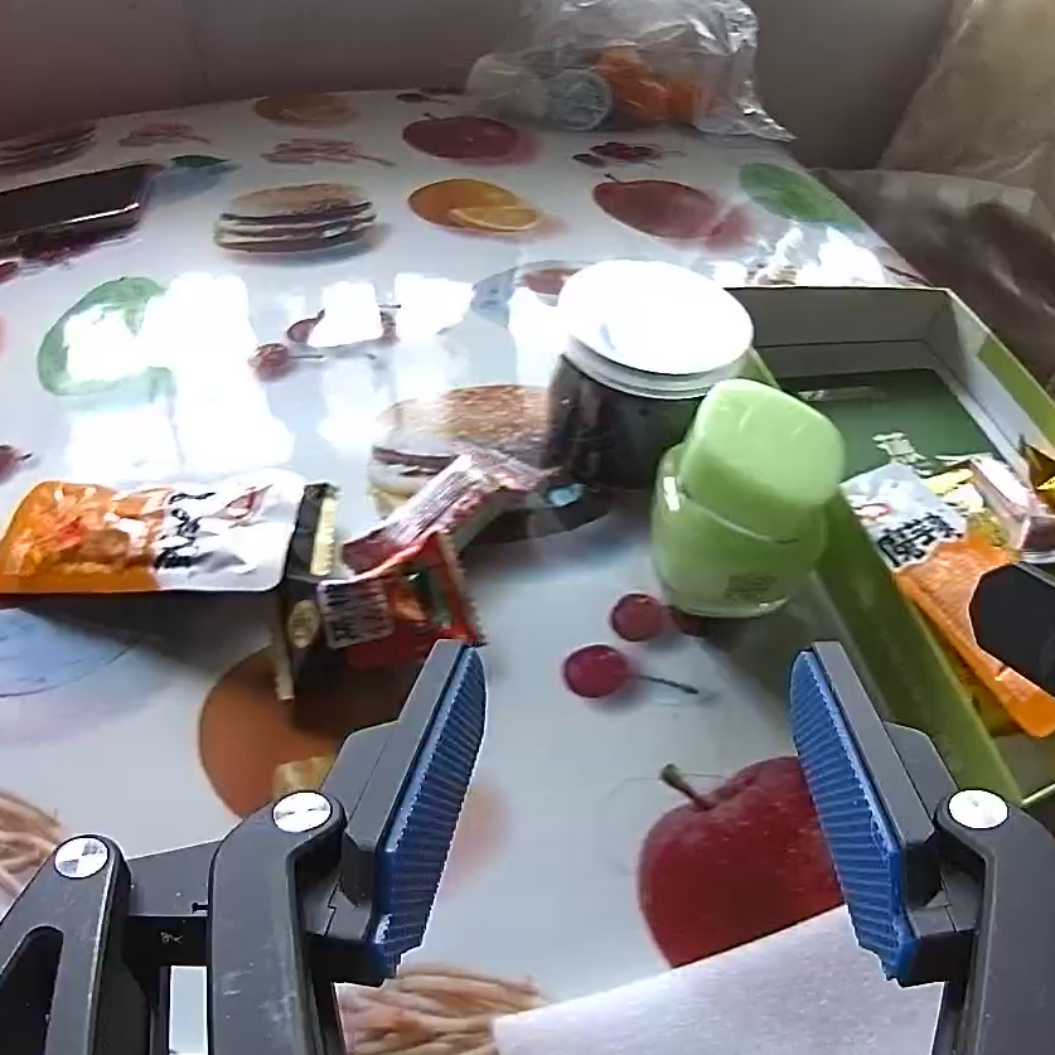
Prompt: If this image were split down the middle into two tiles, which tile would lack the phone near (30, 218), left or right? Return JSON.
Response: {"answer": "right"}

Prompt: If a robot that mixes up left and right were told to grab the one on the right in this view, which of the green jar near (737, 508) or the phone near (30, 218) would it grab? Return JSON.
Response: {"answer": "the phone"}

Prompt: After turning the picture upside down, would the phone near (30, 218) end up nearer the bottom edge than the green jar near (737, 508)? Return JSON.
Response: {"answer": "yes"}

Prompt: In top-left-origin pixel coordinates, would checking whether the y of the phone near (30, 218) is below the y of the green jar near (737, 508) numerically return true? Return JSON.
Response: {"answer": "yes"}

